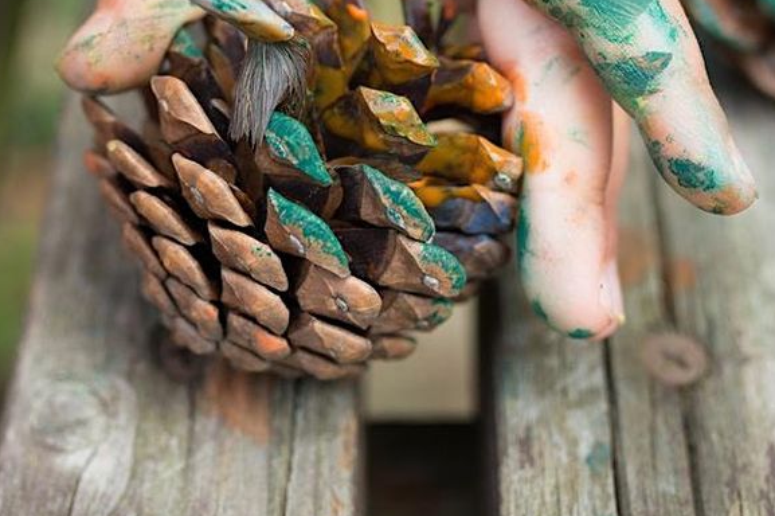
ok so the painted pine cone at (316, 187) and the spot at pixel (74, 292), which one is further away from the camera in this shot spot at pixel (74, 292)
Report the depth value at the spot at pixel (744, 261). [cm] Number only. 43.4
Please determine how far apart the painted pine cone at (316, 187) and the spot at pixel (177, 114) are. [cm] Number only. 2.7
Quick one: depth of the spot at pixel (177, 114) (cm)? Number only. 35.9
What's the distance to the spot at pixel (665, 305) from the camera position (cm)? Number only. 42.5
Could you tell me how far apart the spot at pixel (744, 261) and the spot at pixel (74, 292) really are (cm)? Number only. 13.8
